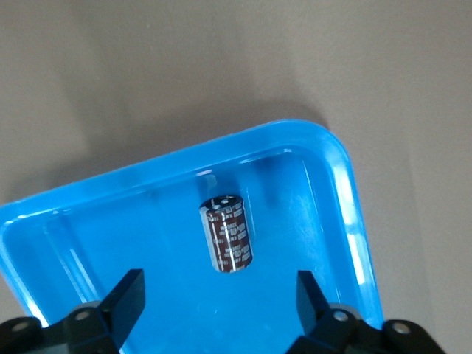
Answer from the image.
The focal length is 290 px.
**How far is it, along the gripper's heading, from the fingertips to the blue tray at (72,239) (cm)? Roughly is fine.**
7 cm

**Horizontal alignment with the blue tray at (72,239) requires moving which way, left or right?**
left

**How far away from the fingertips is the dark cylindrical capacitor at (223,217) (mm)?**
42 mm

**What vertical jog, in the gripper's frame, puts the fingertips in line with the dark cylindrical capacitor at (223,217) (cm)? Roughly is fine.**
up by 4 cm

